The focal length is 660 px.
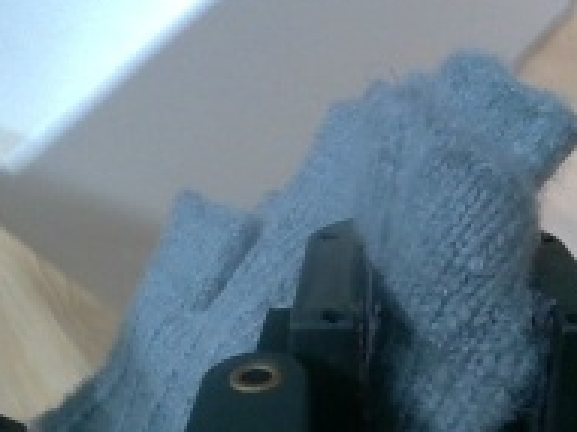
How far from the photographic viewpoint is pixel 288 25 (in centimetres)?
24.8

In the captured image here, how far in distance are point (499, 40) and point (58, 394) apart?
0.289 m

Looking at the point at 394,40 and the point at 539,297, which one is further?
the point at 394,40

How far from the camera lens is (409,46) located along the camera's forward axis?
0.950ft

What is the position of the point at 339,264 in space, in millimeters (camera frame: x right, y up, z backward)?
(8, -7, -95)

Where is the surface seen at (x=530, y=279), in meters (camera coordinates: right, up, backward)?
(0.033, -0.009, -0.087)

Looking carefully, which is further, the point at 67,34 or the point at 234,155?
the point at 67,34

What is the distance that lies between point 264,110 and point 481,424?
0.640 feet

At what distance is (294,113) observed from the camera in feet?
0.878

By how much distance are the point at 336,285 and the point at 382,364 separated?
0.51 inches

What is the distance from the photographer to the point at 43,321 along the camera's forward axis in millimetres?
388

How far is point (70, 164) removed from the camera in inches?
8.78

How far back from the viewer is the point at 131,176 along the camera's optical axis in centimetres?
23.8

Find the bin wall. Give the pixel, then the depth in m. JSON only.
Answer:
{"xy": [225, 52], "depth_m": 0.238}

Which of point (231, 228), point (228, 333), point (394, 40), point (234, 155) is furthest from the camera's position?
point (394, 40)

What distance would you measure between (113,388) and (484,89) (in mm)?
105

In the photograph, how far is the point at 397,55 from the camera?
288 mm

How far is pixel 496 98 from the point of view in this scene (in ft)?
0.406
